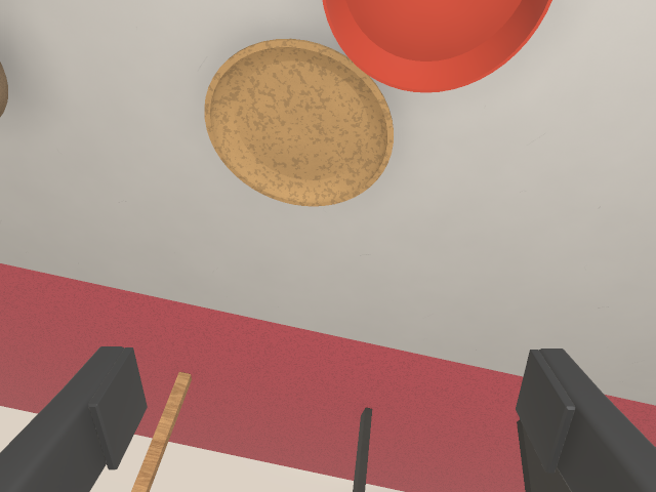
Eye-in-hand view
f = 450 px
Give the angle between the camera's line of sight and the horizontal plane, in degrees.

41

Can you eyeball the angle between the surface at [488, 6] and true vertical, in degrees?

90

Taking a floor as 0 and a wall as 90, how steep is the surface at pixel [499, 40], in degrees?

75

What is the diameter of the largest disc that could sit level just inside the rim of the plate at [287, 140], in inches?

5

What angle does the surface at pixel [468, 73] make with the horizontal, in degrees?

81

